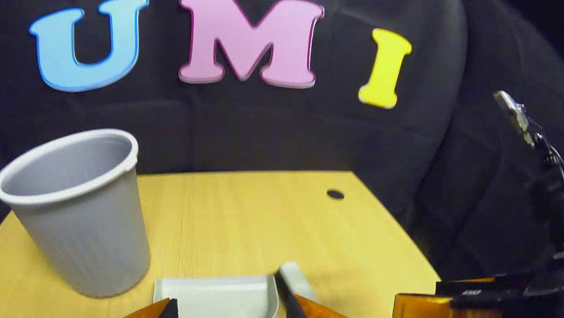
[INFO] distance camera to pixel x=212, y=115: 54 centimetres
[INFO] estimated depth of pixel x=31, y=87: 33 centimetres
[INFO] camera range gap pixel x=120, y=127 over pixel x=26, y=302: 29 centimetres
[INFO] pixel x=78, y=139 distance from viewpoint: 26 centimetres
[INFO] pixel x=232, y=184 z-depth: 57 centimetres
